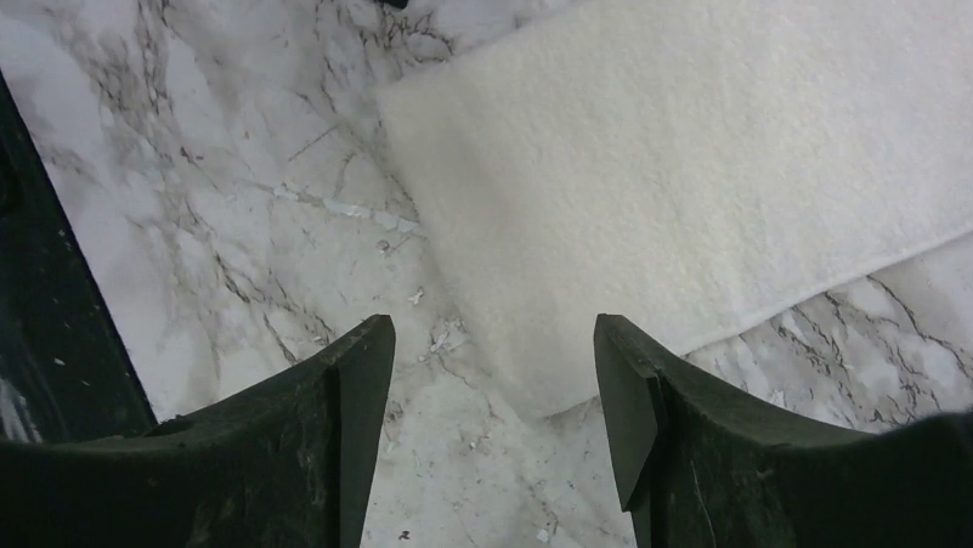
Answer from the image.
Distance of the cream-white towel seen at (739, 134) from the gripper fingertips? Report lengths in cm. Digits only.
Answer: 15.6
